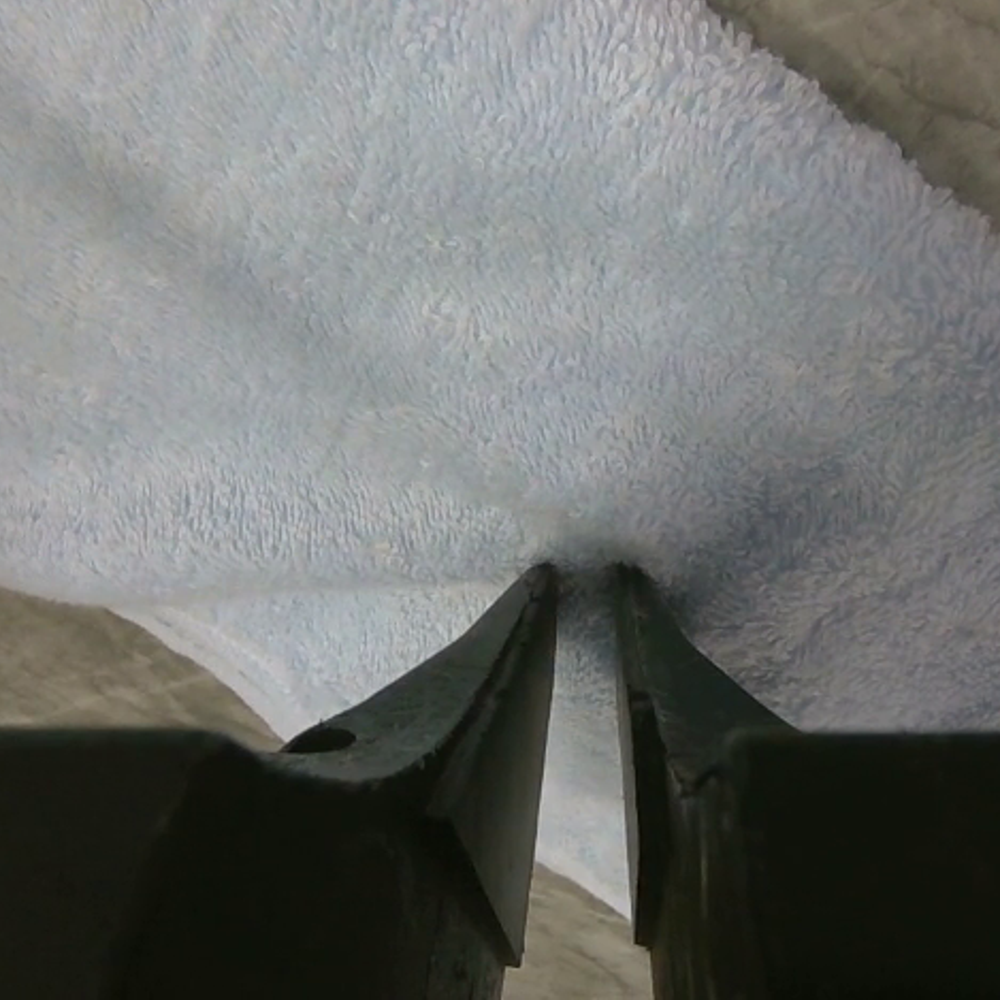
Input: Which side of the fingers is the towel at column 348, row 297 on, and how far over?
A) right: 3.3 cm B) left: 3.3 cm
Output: B
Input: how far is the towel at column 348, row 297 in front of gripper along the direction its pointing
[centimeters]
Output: 1.7 cm
